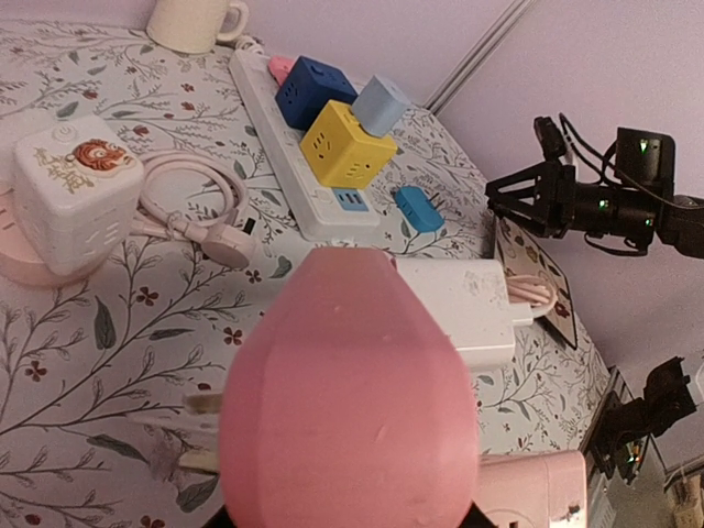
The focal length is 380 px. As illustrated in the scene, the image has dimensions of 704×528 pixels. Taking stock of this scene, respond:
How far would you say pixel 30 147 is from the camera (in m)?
0.126

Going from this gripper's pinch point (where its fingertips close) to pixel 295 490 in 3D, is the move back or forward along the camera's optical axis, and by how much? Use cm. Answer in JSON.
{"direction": "back", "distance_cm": 5.0}

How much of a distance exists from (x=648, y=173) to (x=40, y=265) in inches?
20.35

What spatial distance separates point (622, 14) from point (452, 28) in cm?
37.8

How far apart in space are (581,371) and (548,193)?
33.1 centimetres

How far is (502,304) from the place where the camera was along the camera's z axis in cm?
12.6

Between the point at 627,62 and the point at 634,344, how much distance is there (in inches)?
22.19

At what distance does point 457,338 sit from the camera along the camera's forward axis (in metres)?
0.120

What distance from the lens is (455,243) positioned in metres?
0.489

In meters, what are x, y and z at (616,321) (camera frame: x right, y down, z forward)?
(0.532, 0.125, 0.607)

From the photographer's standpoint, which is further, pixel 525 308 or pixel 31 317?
pixel 31 317

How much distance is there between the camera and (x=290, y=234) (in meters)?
0.324

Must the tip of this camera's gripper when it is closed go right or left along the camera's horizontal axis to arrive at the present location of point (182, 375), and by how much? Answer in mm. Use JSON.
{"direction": "left", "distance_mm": 99}

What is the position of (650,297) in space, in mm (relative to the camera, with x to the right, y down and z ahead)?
(578, 74, 555)

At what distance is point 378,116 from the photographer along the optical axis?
306mm

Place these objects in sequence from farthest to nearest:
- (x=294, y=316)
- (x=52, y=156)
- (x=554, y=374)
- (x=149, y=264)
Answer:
(x=554, y=374) → (x=149, y=264) → (x=52, y=156) → (x=294, y=316)

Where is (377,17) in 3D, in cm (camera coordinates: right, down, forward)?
(5.4, -44.4, 59.0)

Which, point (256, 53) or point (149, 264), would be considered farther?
point (256, 53)

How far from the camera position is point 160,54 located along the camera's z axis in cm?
37.8

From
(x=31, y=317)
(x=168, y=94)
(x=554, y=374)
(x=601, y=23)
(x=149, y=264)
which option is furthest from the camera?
(x=601, y=23)

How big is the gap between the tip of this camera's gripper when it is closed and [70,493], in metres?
0.155

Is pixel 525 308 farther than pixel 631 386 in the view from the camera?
No

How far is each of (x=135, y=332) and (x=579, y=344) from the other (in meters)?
0.639

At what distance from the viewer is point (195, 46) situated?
0.405m

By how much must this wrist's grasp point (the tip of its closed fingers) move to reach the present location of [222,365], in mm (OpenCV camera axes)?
(-79, 15, 126)

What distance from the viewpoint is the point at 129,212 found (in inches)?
6.97

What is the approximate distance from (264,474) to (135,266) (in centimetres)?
22.2
